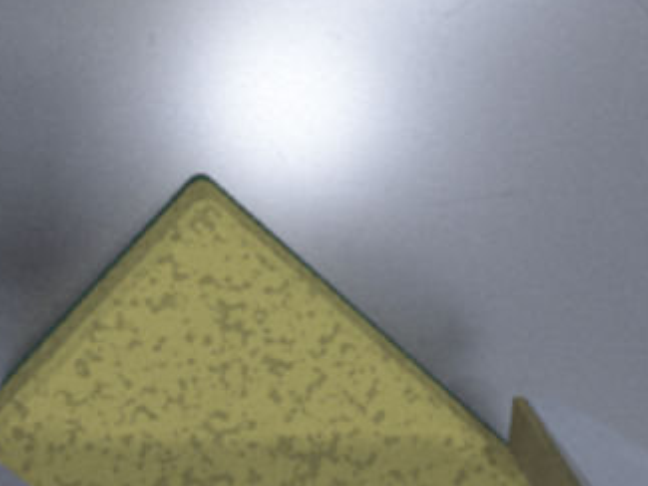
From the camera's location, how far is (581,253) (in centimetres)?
18.7

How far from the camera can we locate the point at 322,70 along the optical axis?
16.8 cm

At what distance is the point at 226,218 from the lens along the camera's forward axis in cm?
14.9

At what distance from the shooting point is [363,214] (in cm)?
17.7

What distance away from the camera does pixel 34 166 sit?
0.538 ft

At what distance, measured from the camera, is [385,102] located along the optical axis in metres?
0.172

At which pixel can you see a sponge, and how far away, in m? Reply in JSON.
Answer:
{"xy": [260, 435], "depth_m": 0.159}

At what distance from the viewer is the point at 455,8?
0.556ft
